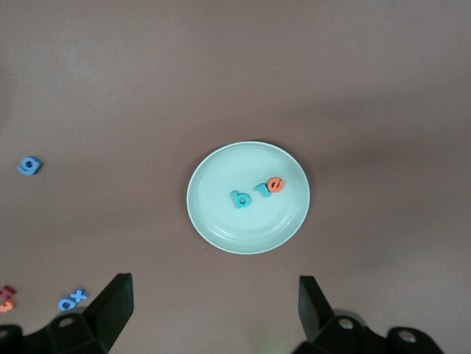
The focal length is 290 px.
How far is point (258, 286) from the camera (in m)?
0.55
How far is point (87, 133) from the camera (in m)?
0.44
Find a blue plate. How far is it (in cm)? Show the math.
Location: (254, 228)
Opposite edges: (187, 198), (309, 198)
Span in the image = 309 - 187 = 122 px
Physical span ≈ 19.6 cm
Depth = focal length * physical span / span in the image = 290 * 19.6 / 122 = 46.6 cm
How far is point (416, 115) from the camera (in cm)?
44.1
